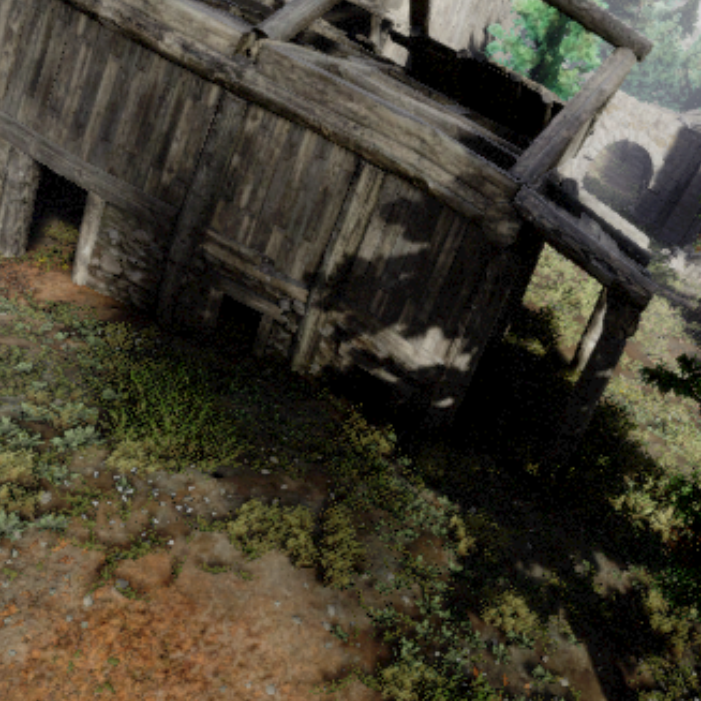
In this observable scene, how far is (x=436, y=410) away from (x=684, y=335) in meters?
10.8

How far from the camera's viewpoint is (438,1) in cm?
2557

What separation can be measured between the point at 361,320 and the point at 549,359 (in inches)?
242

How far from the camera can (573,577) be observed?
340 inches

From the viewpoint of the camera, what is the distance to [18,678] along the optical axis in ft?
19.7

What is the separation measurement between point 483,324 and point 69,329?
21.2ft

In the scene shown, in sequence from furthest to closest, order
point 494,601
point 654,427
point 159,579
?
1. point 654,427
2. point 494,601
3. point 159,579

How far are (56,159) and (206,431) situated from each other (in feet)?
20.1

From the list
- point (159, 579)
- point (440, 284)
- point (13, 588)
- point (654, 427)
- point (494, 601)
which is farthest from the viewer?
point (654, 427)

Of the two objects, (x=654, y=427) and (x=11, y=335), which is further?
(x=654, y=427)

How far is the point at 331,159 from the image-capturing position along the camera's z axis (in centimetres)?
1055

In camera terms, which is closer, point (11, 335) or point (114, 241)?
point (11, 335)

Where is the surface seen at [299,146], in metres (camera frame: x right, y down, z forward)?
(-0.70, -3.06, 10.69)

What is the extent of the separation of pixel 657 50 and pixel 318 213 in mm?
71844

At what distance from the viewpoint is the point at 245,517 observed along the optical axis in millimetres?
7776

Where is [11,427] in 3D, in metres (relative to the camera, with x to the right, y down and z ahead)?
(-3.58, 0.85, 8.10)

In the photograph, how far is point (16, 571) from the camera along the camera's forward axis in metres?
6.65

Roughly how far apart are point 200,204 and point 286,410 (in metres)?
3.55

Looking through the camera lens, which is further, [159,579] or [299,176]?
[299,176]

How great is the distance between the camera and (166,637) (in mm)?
6569

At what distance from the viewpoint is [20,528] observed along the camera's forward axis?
704 centimetres

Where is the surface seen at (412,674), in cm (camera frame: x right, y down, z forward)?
(65, 324, 677)

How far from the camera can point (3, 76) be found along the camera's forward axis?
12146 mm
